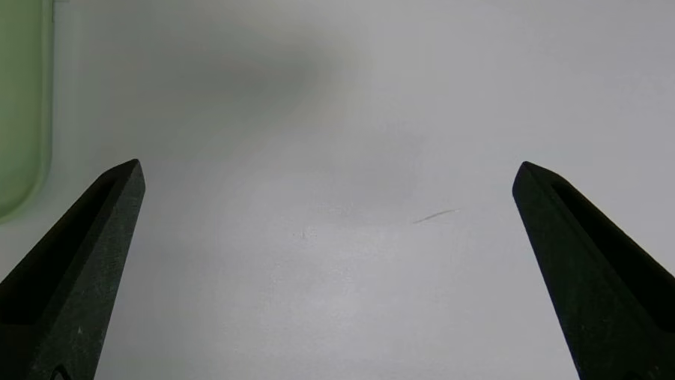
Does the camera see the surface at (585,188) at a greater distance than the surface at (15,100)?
yes
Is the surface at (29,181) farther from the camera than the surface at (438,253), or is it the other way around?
the surface at (438,253)
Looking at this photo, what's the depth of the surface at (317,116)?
9.8 inches
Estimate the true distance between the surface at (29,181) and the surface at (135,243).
2.4 inches
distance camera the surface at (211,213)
9.7 inches
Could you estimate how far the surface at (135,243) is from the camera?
9.5 inches
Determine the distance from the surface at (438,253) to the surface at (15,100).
9.1 inches
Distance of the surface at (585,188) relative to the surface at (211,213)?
8.0 inches
